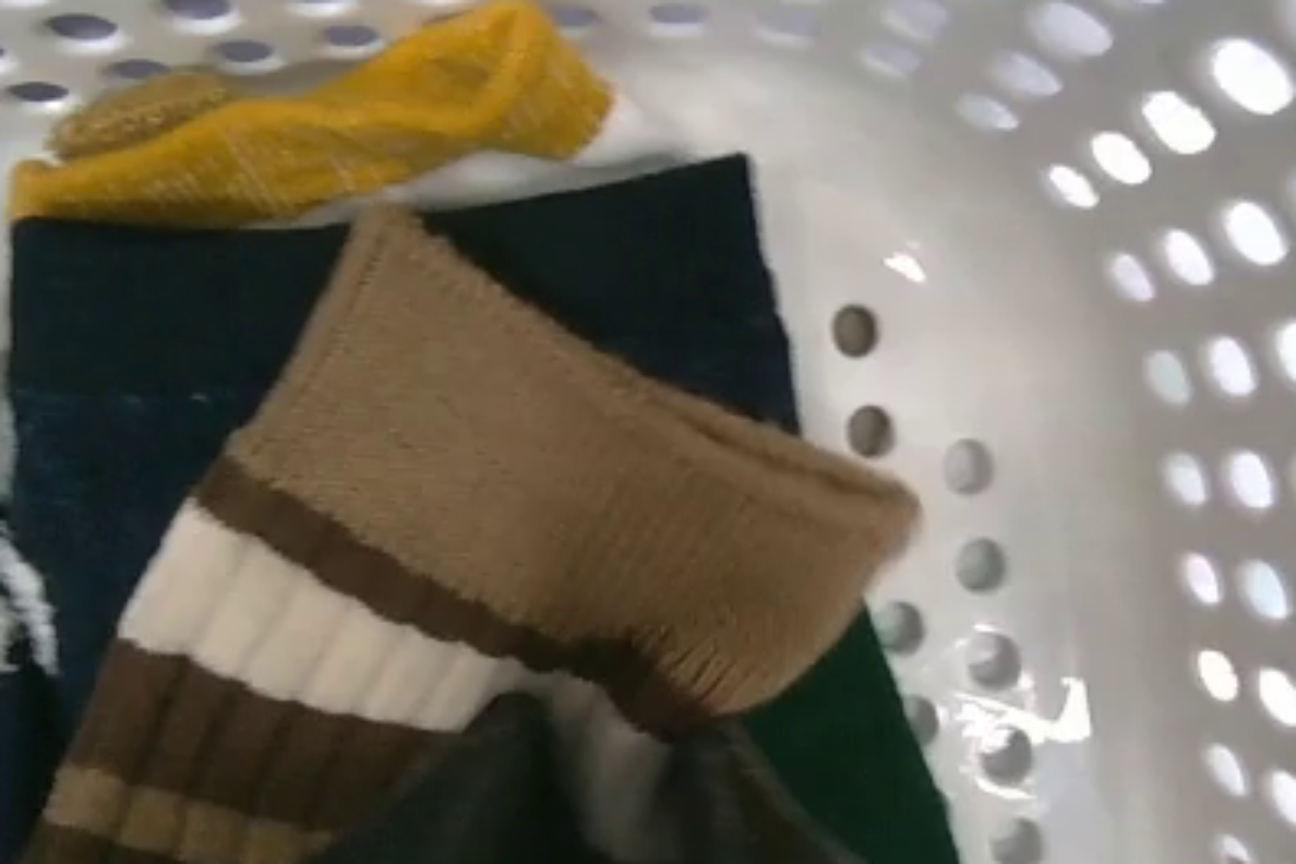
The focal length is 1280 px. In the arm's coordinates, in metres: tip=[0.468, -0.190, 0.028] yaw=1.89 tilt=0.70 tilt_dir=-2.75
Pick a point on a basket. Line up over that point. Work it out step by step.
Basket: at (1183, 214)
Spot straight below the gripper: (608, 728)
Gap right in the image ~ 0.055 m
Gap up in the image ~ 0.057 m
Image right, in the arm's axes = (cos(yaw), sin(yaw)) = (cos(1.89), sin(1.89)) = (-0.314, 0.949)
Image up, in the arm's axes = (-sin(yaw), cos(yaw)) = (-0.949, -0.314)
Move = gap right * image right + gap up * image up = 0.055 * (-0.314, 0.949) + 0.057 * (-0.949, -0.314) = (-0.071, 0.034) m
Goal = tip + move = (0.468, -0.190) + (-0.071, 0.034) = (0.397, -0.156) m
Length of the move = sqrt((-0.071)**2 + 0.034**2) = 0.079 m
Lined up already (within 0.02 m)? 0.079 >= 0.02, so no
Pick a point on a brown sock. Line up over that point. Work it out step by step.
Brown sock: at (564, 459)
Spot straight below the gripper: (608, 728)
Gap right in the image ~ -0.003 m
Gap up in the image ~ 0.034 m
Image right, in the arm's axes = (cos(yaw), sin(yaw)) = (cos(1.89), sin(1.89)) = (-0.314, 0.949)
Image up, in the arm's axes = (-sin(yaw), cos(yaw)) = (-0.949, -0.314)
Move = gap right * image right + gap up * image up = -0.003 * (-0.314, 0.949) + 0.034 * (-0.949, -0.314) = (-0.031, -0.014) m
Goal = tip + move = (0.468, -0.190) + (-0.031, -0.014) = (0.437, -0.204) m
Length of the move = sqrt((-0.031)**2 + (-0.014)**2) = 0.034 m
Lined up already (within 0.02 m)? 0.034 >= 0.02, so no
